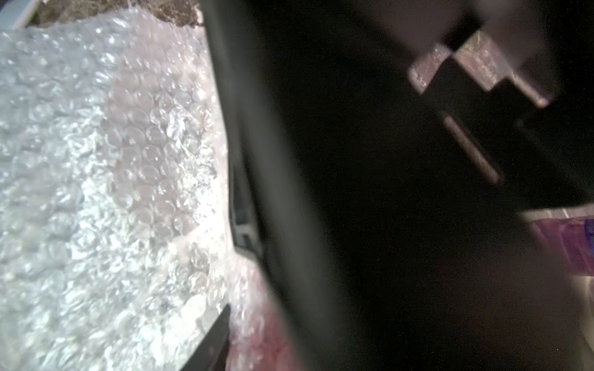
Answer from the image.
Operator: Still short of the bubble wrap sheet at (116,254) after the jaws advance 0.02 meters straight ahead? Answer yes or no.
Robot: No.
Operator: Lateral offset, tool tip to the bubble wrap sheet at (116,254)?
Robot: 0.082 meters left.
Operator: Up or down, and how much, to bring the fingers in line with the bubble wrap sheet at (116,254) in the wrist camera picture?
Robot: 0.019 meters up.
